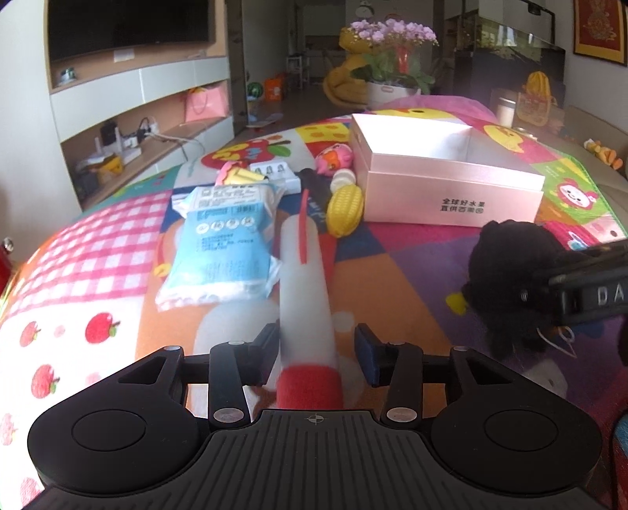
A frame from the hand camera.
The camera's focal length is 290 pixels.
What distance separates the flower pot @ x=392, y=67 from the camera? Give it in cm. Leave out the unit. 107.8
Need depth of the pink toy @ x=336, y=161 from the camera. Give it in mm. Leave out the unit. 333
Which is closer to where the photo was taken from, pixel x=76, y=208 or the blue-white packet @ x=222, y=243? blue-white packet @ x=222, y=243
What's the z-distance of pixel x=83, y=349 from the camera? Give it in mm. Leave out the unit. 155
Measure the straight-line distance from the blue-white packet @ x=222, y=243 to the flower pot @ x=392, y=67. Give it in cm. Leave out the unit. 129.5
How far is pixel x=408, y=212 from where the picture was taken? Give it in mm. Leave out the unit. 266
